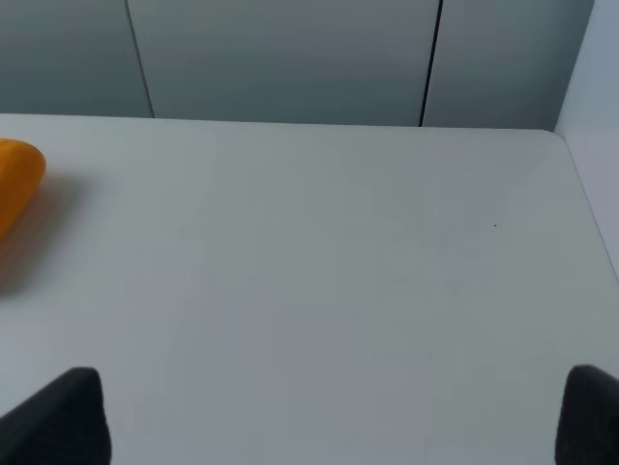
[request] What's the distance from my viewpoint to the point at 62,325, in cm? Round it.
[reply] 51 cm.
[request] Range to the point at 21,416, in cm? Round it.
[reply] 10 cm.
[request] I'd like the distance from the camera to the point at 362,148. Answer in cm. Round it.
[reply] 68 cm.
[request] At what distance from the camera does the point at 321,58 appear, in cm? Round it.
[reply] 75 cm.
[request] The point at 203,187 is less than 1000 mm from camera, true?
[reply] Yep.
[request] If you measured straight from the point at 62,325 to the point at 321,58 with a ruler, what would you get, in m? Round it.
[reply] 0.45 m.
